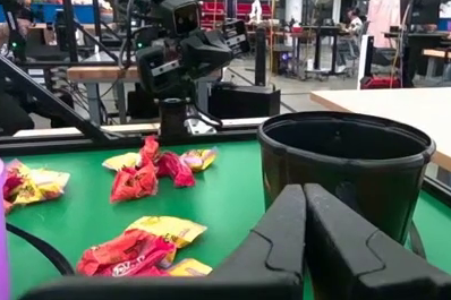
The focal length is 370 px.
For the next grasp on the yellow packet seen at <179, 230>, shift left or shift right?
Left
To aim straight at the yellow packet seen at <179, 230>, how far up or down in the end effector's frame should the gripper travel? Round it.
18 cm down
